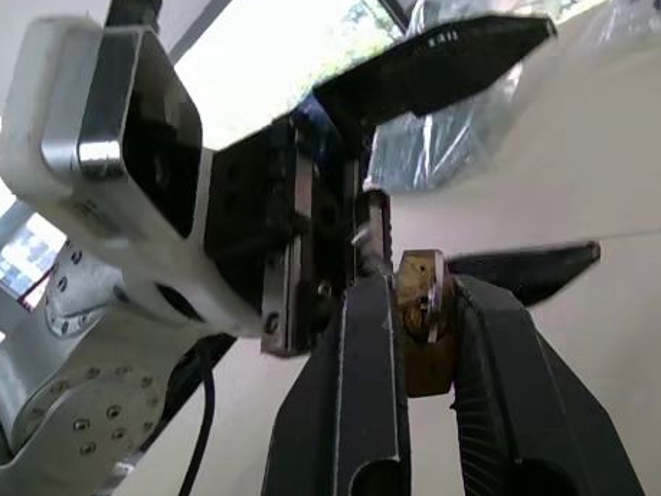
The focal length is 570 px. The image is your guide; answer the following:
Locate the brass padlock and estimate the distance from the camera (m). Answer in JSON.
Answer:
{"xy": [422, 325], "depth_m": 0.092}

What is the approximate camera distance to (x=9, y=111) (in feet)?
0.391

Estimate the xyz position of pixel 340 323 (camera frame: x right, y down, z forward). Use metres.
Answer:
(0.002, 0.011, 0.081)

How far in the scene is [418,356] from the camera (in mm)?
92

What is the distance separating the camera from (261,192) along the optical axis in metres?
0.151

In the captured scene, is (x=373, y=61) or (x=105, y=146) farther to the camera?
(x=373, y=61)

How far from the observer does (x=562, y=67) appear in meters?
0.485

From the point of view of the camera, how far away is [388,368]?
0.225 ft

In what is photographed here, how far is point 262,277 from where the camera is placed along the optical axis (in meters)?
0.161

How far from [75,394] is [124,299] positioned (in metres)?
0.041

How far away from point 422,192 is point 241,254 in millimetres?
413

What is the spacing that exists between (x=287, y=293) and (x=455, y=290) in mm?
59

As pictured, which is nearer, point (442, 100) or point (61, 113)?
point (61, 113)

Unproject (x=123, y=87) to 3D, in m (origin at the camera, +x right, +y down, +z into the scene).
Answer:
(-0.042, -0.033, 0.120)

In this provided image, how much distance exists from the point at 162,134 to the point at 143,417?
0.120 metres

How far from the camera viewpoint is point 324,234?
0.528ft

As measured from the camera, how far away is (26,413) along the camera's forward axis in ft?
0.638
